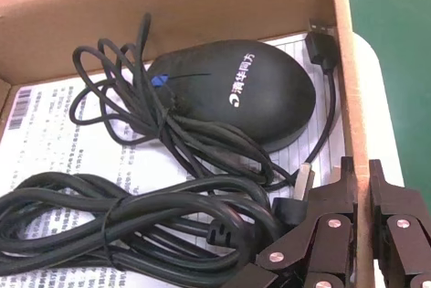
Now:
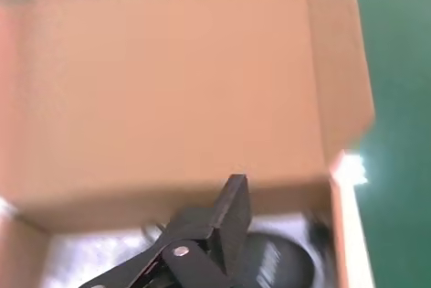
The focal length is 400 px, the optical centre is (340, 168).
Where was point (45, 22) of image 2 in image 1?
out of view
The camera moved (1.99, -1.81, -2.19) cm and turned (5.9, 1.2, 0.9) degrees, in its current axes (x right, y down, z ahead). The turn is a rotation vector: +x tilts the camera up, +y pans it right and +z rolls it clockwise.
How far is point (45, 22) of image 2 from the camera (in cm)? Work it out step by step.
Match in image 1: out of view, so can't triangulate
Estimated depth: about 29.5 cm
